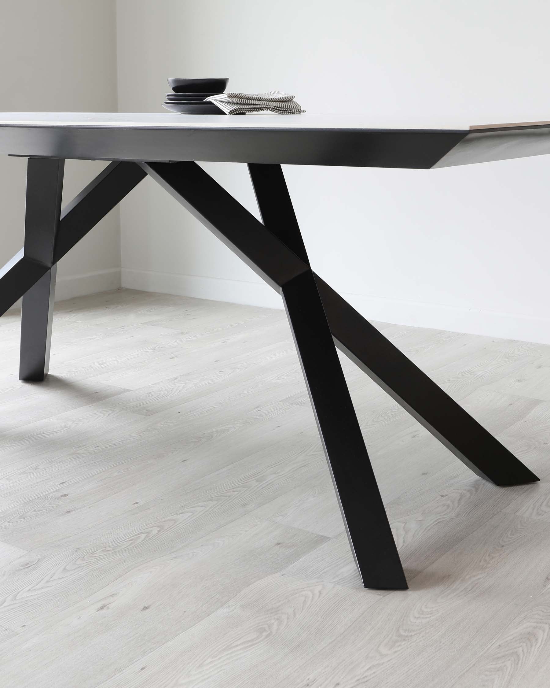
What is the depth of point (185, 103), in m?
1.706
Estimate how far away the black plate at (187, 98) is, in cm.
171.3
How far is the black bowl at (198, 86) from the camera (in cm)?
170.8
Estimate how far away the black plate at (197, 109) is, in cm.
166.0
